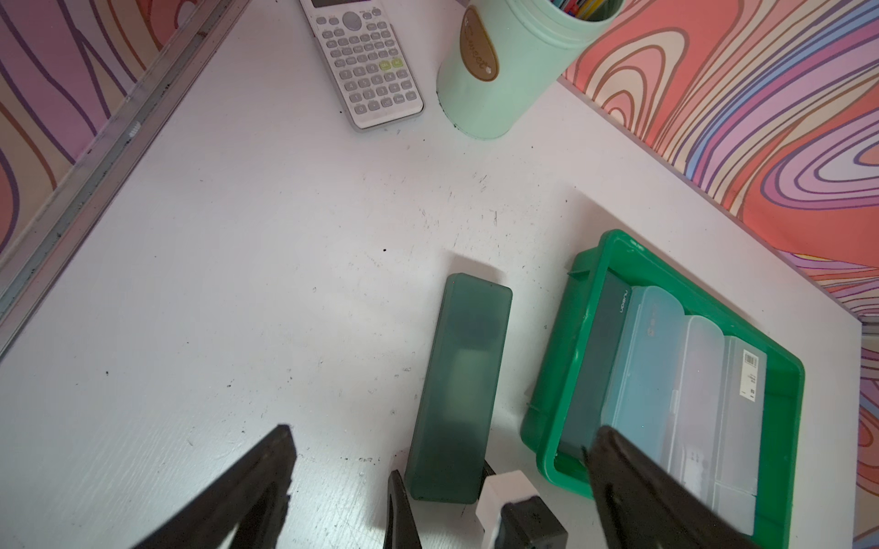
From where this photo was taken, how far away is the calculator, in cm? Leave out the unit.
31.1
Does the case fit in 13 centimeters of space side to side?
yes
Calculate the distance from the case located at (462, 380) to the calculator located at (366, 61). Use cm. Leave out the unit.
31.4
